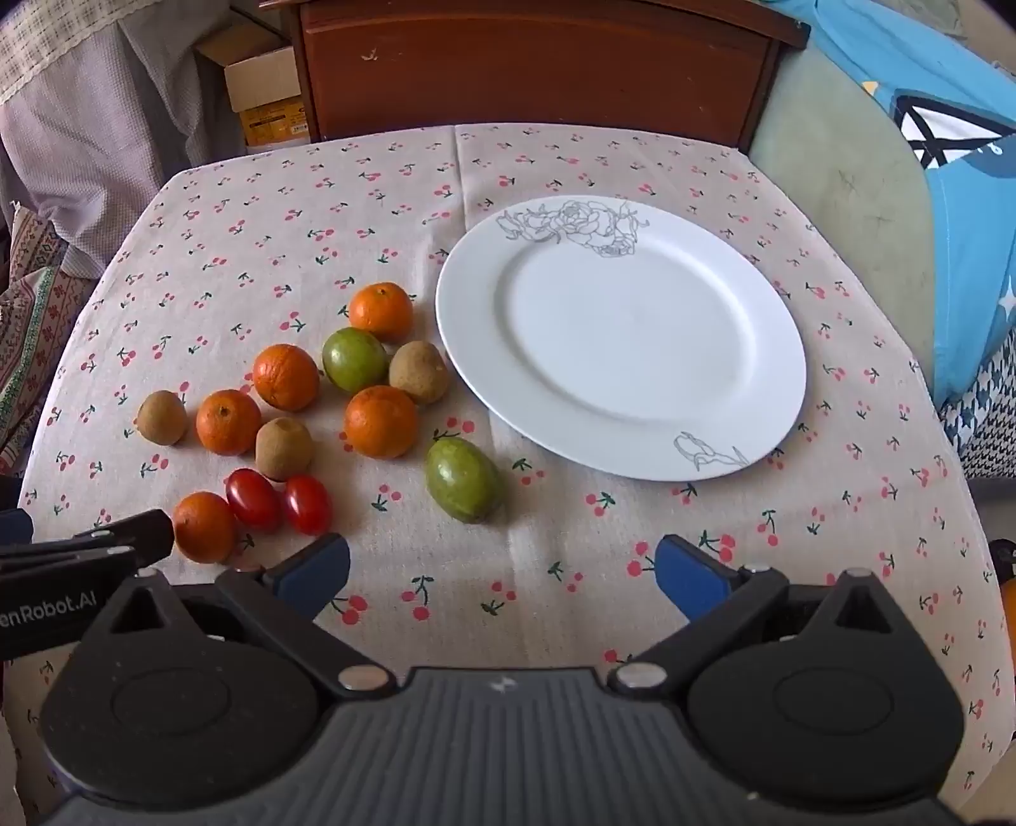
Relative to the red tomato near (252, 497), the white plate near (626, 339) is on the right in the image.
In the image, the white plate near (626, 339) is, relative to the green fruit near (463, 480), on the right.
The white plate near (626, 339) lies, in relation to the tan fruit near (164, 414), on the right side of it in the image.
